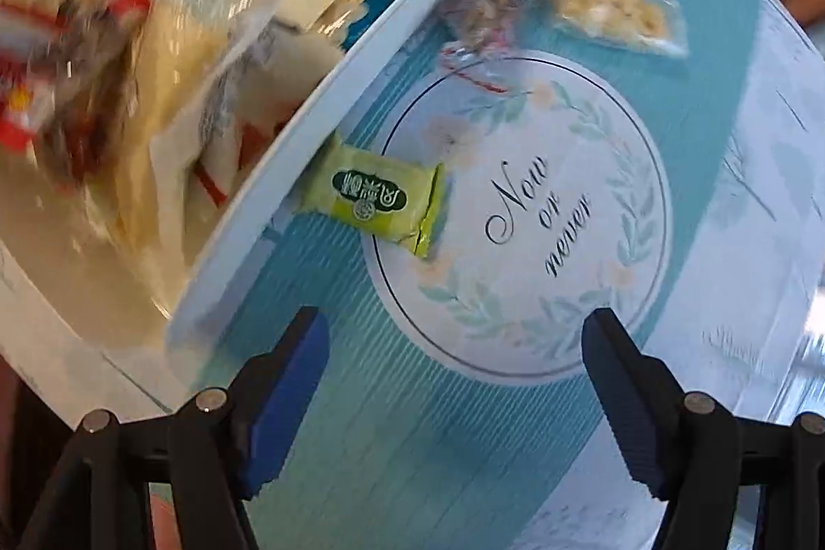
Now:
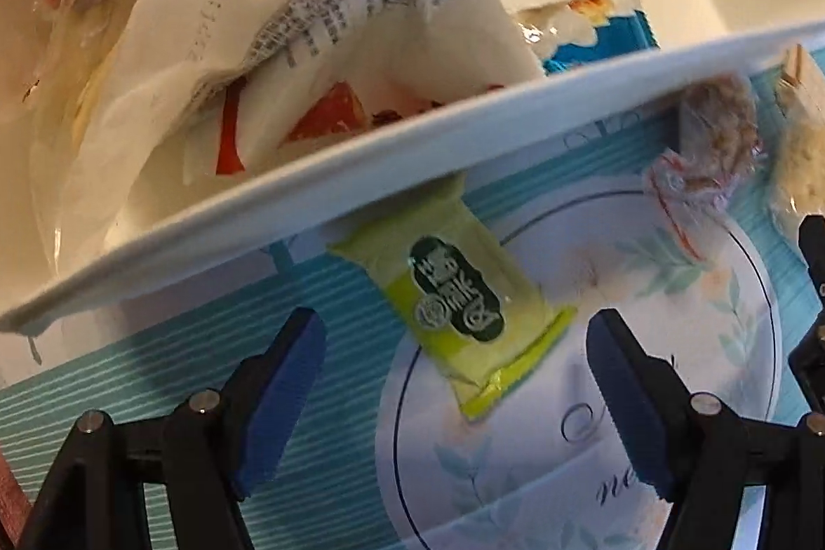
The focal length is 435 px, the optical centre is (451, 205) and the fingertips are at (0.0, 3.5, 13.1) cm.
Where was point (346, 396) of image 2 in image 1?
[352, 288]
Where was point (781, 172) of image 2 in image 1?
[551, 0]
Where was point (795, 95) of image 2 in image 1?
out of view
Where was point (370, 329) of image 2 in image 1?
[341, 242]
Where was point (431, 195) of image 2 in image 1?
[327, 151]
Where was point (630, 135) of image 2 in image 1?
[427, 43]
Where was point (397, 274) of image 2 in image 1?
[334, 201]
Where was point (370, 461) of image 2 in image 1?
[389, 321]
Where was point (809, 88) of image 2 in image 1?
out of view
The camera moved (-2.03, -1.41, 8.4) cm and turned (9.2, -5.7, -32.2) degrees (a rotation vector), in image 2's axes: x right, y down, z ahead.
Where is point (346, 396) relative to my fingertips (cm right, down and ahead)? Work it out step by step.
In image 1: (352, 288)
Lens distortion: too large to triangulate
Depth by eye ≈ 12.6 cm
Right of the camera ≈ -3.3 cm
Down from the camera ≈ 6.1 cm
From the fingertips = (right, down, depth) − fingertips = (-3.3, 6.1, 12.6) − (0.0, 3.5, 13.1) = (-3.3, 2.6, -0.5) cm
If I closed now, would that point be between the fingertips? no
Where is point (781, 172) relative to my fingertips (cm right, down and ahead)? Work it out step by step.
In image 1: (551, 0)
Lens distortion: too large to triangulate
Depth by eye ≈ 14.7 cm
Right of the camera ≈ 14.2 cm
Down from the camera ≈ -1.4 cm
From the fingertips = (right, down, depth) − fingertips = (14.2, -1.4, 14.7) − (0.0, 3.5, 13.1) = (14.2, -4.9, 1.6) cm
If I closed now, would that point be between the fingertips? no
